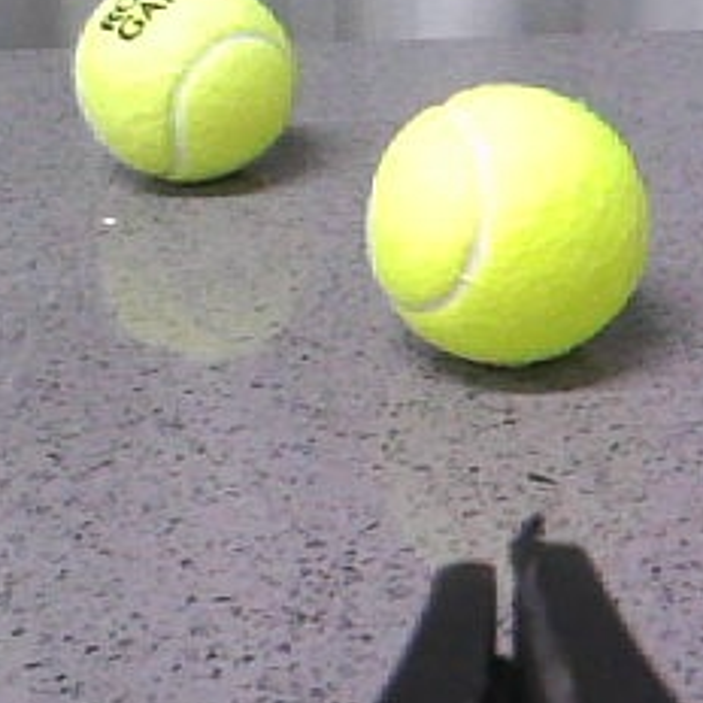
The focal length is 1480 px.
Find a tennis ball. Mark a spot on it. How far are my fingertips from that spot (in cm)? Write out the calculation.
Where the fingertips would meet: pixel (517, 662), depth ≈ 11.7 cm
Tennis ball: pixel (183, 65), depth ≈ 42.7 cm
Forward = object depth - fingertip depth = 42.7 - 11.7 = 31.0 cm
Right of the fingertips ≈ -9.4 cm
Down from the fingertips ≈ -8.8 cm
Straight-line distance = √(forward² + right² + down²) = √(31.0² + (-9.4)² + (-8.8)²) = 33.6 cm
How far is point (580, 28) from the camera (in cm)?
64.3
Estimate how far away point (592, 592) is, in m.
0.106
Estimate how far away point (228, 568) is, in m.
0.271
